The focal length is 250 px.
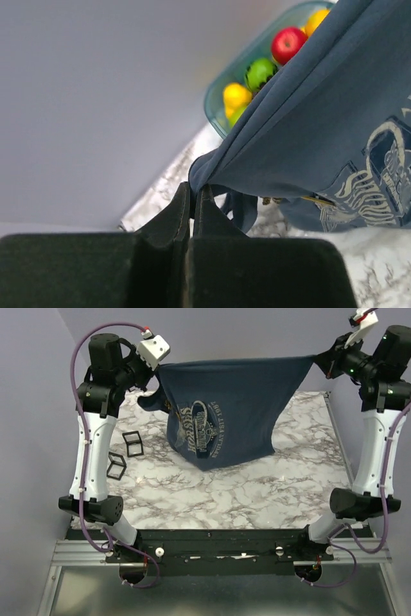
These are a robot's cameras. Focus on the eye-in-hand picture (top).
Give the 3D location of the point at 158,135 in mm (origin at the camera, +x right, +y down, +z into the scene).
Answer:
(-120, -52, 620)

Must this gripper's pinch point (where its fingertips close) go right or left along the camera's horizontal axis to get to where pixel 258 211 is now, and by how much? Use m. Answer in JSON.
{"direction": "right", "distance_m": 0.120}

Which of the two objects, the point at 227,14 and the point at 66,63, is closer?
the point at 66,63

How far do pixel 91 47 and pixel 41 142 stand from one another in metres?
0.196

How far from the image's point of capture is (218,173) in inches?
5.45

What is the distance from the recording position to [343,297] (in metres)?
0.029

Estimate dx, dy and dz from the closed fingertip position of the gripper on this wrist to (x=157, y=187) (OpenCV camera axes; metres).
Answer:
(-0.134, 0.068, 0.561)

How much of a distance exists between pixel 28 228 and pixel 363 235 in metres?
0.676

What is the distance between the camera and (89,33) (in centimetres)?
39.1

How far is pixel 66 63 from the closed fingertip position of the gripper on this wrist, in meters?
0.373

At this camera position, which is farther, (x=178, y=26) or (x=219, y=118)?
(x=219, y=118)

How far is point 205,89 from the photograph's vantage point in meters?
0.613

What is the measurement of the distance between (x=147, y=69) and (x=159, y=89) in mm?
55

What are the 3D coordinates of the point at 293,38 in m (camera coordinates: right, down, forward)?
(0.179, -0.247, 0.520)

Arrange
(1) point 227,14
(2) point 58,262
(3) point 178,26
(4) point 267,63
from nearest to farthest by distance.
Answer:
(2) point 58,262, (3) point 178,26, (1) point 227,14, (4) point 267,63

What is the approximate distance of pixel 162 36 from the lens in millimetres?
464

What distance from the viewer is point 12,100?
386mm

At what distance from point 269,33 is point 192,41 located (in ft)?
0.656

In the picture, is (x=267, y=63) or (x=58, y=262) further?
(x=267, y=63)

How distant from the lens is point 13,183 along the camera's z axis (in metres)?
0.473

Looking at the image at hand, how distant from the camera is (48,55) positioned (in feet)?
1.240

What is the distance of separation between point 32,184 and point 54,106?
183mm

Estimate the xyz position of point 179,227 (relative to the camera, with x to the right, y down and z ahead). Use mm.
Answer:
(-9, 23, 83)

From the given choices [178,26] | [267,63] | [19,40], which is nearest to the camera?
[19,40]

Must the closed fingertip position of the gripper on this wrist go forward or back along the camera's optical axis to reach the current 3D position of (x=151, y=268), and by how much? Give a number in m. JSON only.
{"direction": "back", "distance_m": 0.104}

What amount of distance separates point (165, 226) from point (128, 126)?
500 millimetres

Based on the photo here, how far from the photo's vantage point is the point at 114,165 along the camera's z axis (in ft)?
1.958
